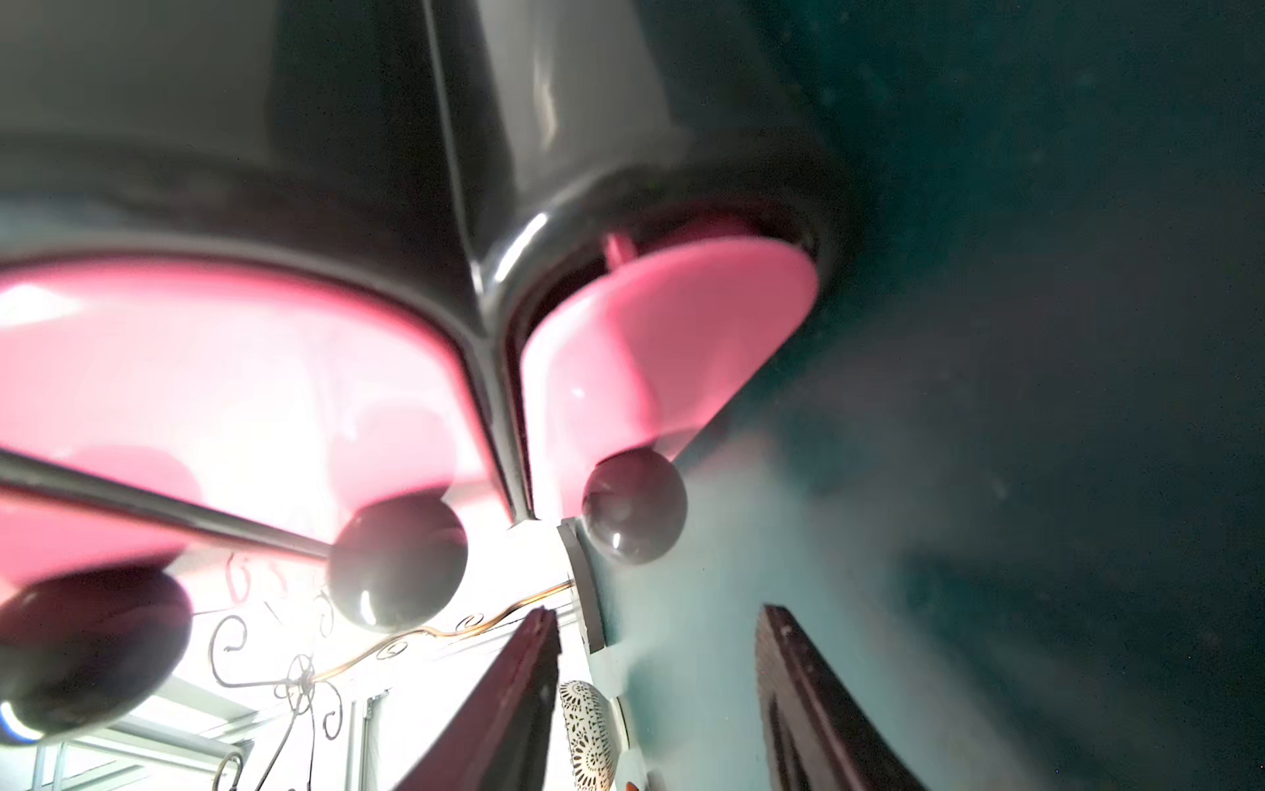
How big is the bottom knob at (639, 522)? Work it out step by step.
Physical span ≈ 2.9 cm
Endpoints: (617, 456), (652, 560)
Apparent span = sqrt((652 - 617)^2 + (560 - 456)^2) = 110 px
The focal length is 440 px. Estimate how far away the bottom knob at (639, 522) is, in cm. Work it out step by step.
Distance from the camera = focal length * physical span / apparent span = 440 * 2.9 / 110 = 11.6 cm
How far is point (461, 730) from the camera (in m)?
0.070
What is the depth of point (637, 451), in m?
0.118
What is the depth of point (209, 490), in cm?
7.9
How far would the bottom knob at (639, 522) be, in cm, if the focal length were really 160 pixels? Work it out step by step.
Distance from the camera = focal length * physical span / apparent span = 160 * 2.9 / 110 = 4.2 cm
